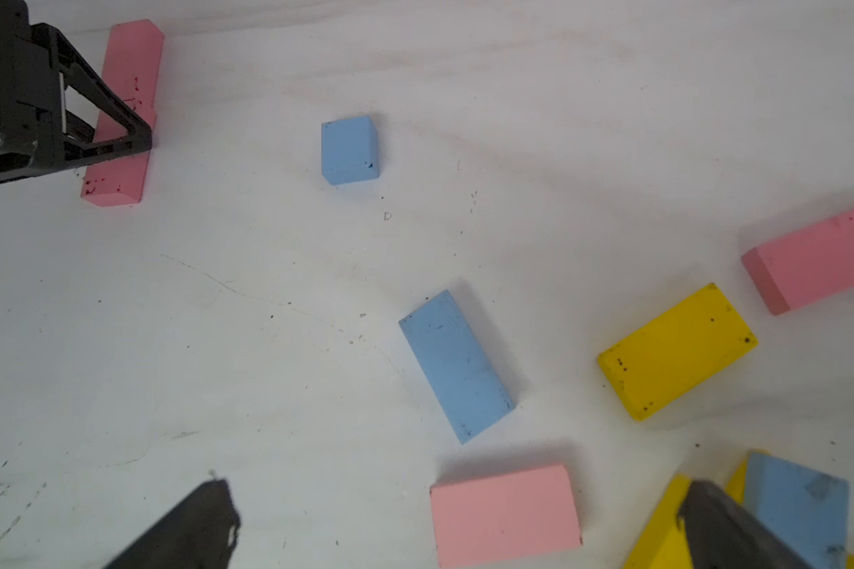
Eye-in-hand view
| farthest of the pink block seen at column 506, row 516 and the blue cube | blue cube |
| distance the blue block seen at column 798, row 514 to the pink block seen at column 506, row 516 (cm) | 10.7 |
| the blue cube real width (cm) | 3.3 |
